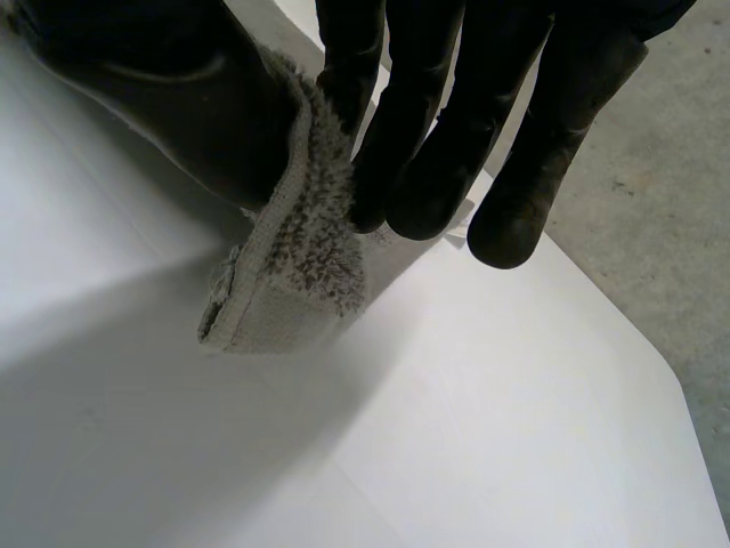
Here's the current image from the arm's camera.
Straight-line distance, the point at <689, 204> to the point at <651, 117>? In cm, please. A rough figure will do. 12
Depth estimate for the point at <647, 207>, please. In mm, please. 571
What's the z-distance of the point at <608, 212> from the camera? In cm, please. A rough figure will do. 59
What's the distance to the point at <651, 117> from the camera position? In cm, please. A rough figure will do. 54
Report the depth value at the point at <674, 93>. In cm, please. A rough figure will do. 53
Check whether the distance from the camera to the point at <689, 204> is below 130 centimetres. yes
